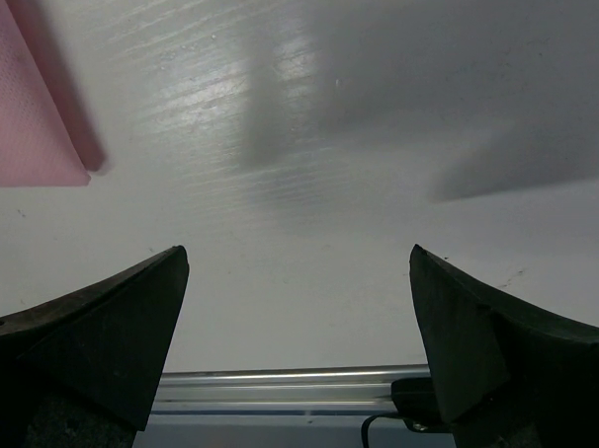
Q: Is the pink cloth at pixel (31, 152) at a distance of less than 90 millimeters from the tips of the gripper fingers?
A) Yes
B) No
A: B) No
